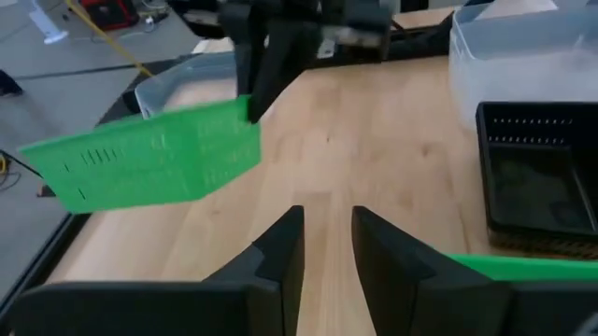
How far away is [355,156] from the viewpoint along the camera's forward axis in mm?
402

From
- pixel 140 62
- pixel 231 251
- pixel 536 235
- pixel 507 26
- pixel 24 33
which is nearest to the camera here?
pixel 536 235

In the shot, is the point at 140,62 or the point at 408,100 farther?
the point at 140,62

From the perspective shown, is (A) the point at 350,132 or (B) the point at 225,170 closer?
(B) the point at 225,170

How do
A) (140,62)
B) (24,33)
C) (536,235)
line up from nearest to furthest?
(536,235) → (140,62) → (24,33)

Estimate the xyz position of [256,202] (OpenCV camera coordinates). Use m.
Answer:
(-0.057, 0.039, 0.387)

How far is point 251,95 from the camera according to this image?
0.233 metres

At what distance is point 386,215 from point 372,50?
0.180m

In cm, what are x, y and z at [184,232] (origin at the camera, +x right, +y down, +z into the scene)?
(-14.7, 7.8, 37.9)

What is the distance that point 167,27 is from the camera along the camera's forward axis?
3.150 meters

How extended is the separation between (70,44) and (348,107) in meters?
4.265

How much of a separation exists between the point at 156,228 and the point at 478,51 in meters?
0.496

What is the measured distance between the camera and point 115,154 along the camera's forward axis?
168 mm

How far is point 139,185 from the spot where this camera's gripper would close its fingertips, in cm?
12.1

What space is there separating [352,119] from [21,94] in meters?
3.647

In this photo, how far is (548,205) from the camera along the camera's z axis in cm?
30.3

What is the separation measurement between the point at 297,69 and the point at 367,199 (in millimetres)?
177

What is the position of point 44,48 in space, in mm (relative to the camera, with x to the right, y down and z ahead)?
(-3014, -1445, 3509)

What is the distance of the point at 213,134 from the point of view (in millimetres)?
192

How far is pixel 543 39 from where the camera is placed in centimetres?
39.5

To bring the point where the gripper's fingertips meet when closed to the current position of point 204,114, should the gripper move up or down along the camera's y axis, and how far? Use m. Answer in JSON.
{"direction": "up", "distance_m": 0.054}

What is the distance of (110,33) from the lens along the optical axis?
3.356 m

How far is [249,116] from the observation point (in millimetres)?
231

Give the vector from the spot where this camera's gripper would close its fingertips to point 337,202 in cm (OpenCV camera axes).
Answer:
(3.3, 1.8, 25.2)

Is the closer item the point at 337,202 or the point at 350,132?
the point at 337,202

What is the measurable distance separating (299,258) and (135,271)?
0.350 meters

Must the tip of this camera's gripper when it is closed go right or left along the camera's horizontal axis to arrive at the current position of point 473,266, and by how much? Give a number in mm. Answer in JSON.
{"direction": "right", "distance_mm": 123}
